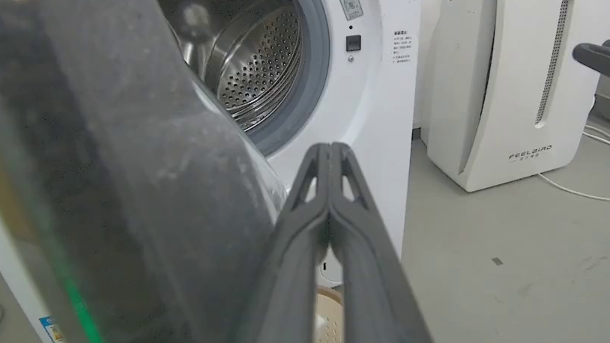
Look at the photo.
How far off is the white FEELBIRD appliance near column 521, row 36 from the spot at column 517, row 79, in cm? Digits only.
10.1
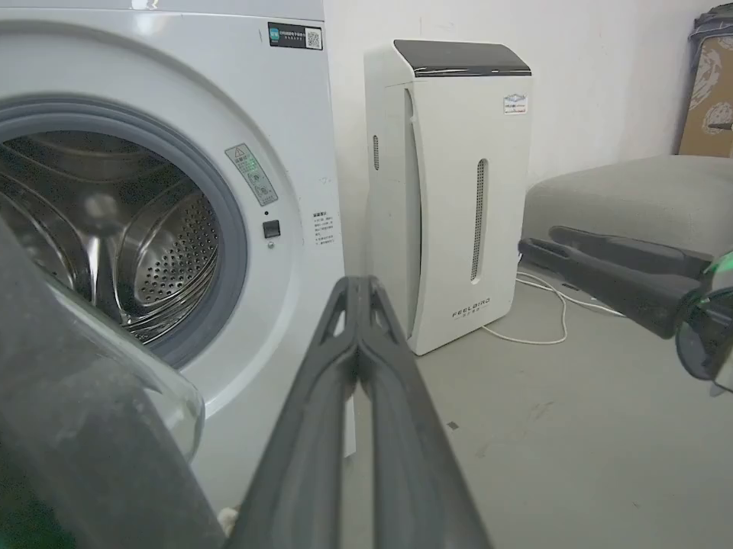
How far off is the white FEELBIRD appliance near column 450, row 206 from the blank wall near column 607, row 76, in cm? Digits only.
124.6
